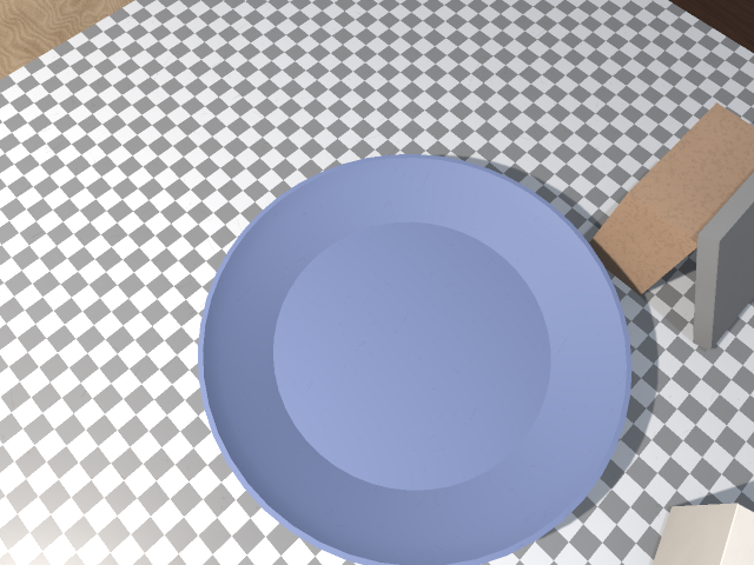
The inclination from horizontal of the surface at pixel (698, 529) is 90°.
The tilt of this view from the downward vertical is 23°.
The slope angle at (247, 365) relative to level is 30°.
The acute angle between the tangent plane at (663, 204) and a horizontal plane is 0°.
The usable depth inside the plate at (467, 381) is 2.5 cm.
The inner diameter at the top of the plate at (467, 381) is 27.3 cm.
